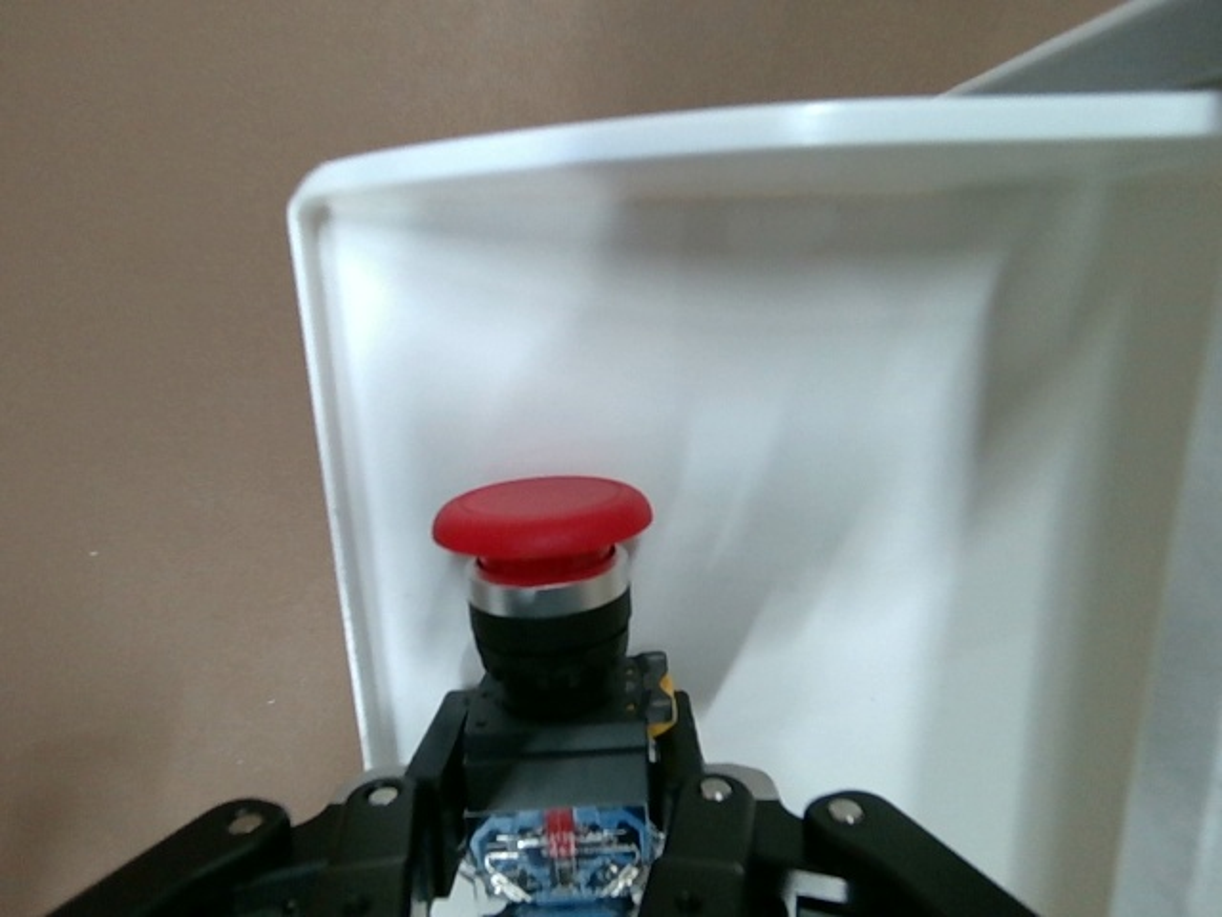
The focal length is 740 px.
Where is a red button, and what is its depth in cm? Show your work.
Location: (537, 530)
Endpoints: (440, 542), (649, 518)
Size in pixels = √((649 - 440)² + (542 - 518)²) = 210 px
Real size ≈ 3.9 cm
Distance from the camera = focal length · real size / size in pixels = 740 · 3.9 / 210 = 13.7 cm
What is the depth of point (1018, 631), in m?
0.161
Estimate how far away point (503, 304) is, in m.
0.143
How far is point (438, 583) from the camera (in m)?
0.158
